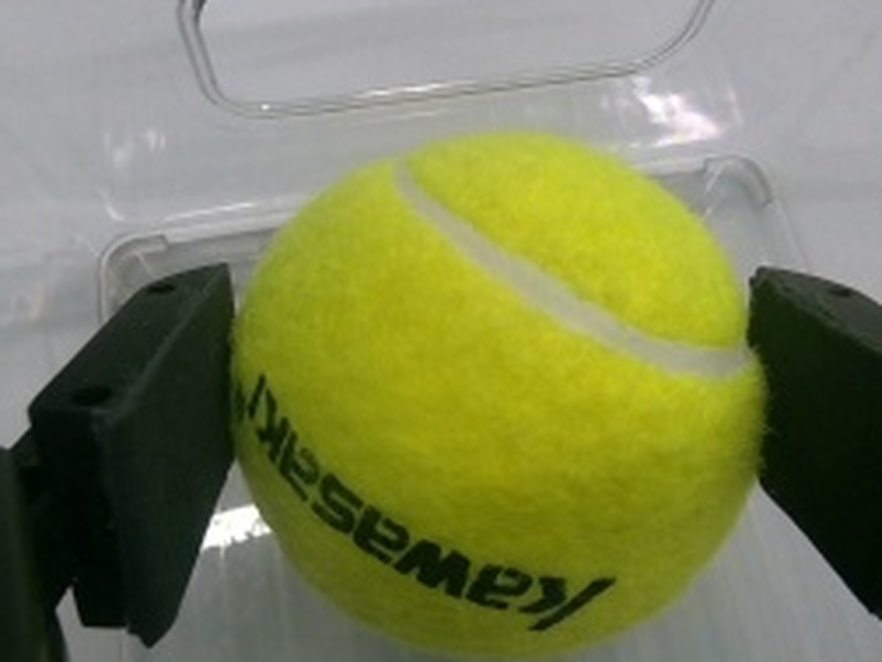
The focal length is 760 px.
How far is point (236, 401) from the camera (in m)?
0.101
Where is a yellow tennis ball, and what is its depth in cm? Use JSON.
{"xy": [495, 394], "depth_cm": 8.1}
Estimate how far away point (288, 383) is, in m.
0.091
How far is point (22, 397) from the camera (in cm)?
15.3
